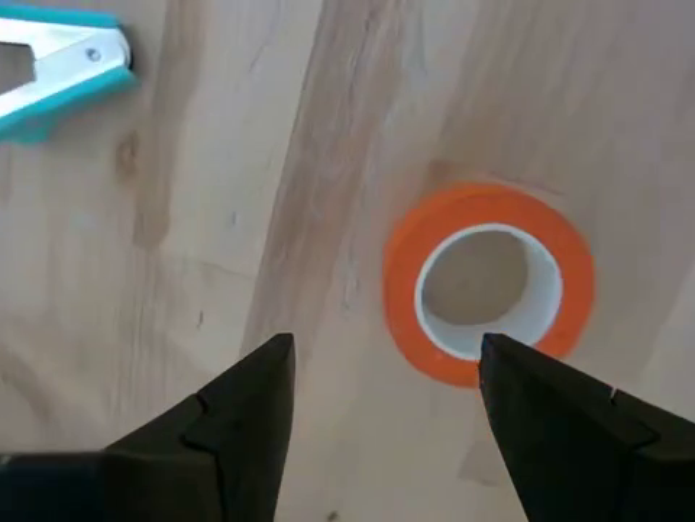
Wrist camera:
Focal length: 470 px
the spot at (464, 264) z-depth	15.9 centimetres
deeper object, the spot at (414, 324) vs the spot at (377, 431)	The spot at (377, 431)
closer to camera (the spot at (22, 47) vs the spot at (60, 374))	The spot at (22, 47)
